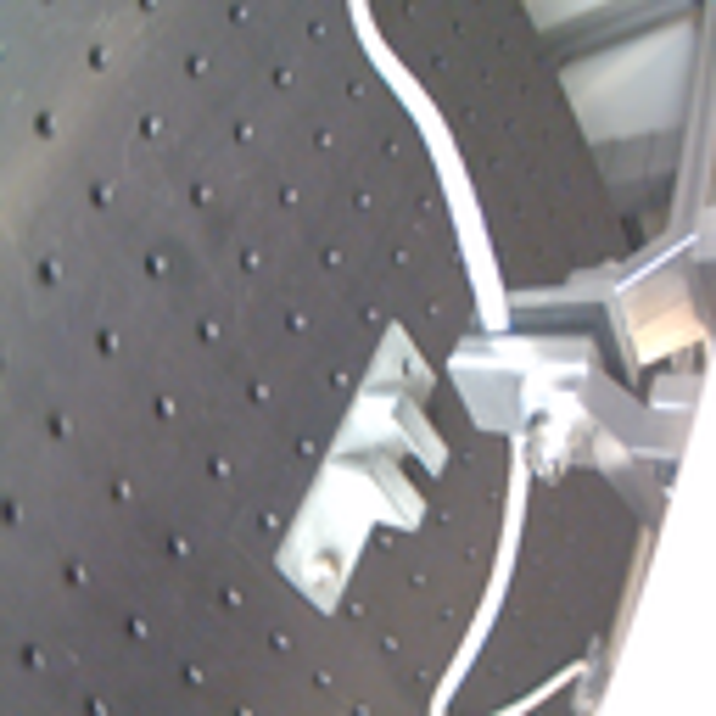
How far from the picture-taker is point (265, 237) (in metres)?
0.207

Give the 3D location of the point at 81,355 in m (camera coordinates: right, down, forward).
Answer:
(-0.083, 0.000, 0.167)

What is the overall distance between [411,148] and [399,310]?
2.15 inches

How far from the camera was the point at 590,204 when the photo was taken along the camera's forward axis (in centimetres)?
34.4

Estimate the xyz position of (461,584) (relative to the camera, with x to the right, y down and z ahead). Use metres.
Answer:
(0.051, 0.080, 0.266)

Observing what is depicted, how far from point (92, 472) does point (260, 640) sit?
0.077 metres

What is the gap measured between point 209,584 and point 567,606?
0.228 metres

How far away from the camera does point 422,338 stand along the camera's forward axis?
0.252m

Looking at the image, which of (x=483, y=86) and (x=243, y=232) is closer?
(x=243, y=232)

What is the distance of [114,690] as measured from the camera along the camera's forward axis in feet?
0.554

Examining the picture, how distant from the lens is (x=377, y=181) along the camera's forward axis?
0.782 feet

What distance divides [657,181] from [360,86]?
0.711 metres

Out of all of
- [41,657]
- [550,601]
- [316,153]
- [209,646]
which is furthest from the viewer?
[550,601]

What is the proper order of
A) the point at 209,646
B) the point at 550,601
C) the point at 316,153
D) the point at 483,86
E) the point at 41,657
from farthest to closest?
the point at 550,601 → the point at 483,86 → the point at 316,153 → the point at 209,646 → the point at 41,657

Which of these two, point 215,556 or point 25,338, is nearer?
point 25,338

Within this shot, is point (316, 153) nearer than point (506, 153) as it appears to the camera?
Yes

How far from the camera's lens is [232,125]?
199mm

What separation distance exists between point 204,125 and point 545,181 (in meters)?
0.200

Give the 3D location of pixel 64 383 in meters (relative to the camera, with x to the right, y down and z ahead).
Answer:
(-0.087, 0.006, 0.163)

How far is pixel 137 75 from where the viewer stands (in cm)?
17.7

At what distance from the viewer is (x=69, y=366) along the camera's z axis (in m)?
0.164

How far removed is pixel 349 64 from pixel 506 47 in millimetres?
113

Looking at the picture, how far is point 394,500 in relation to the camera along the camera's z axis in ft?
0.670
